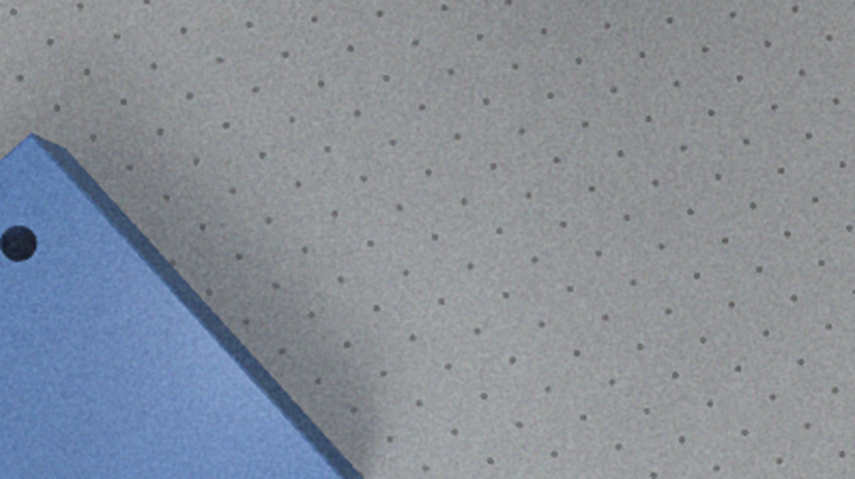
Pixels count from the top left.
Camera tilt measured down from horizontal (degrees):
84
